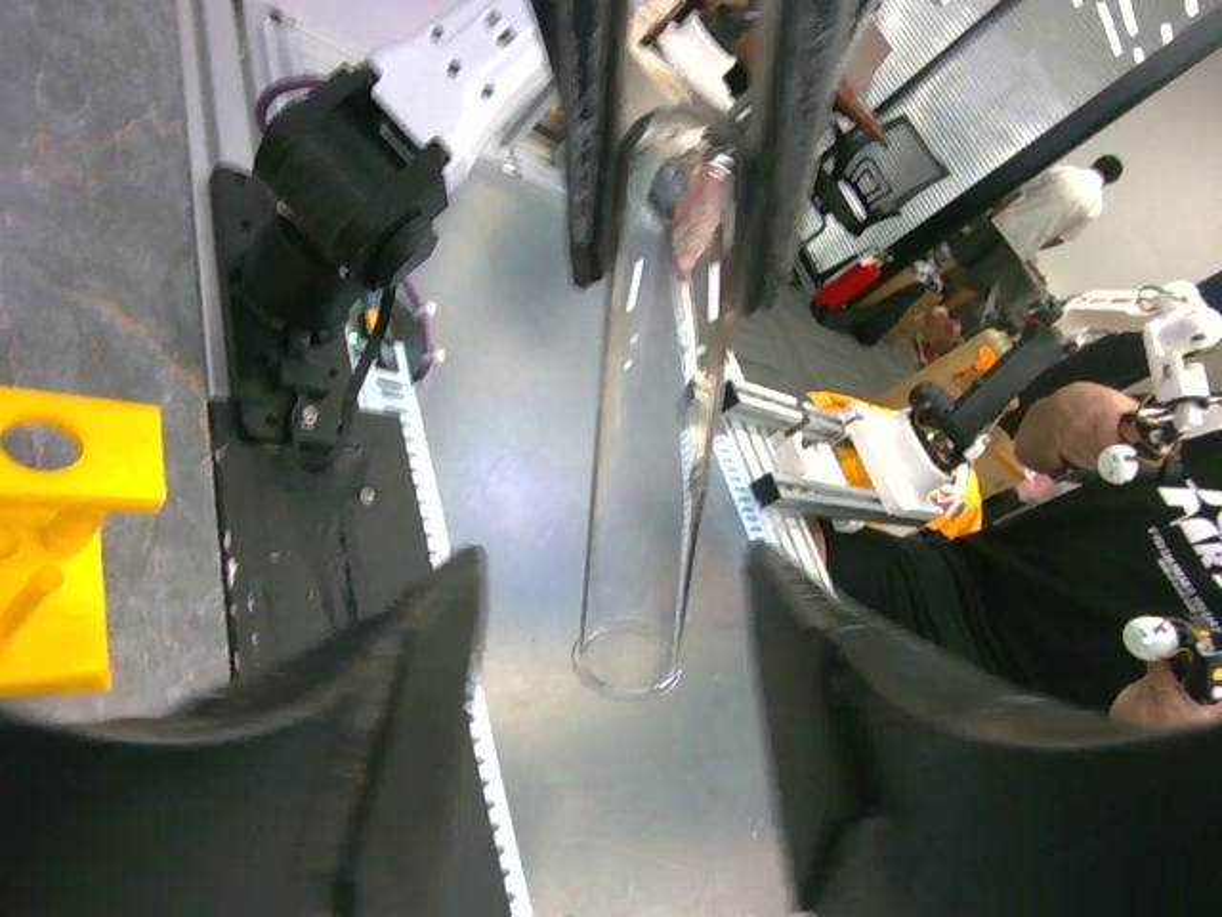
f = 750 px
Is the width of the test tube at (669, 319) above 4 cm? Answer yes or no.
No
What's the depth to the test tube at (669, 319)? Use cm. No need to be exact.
About 11 cm
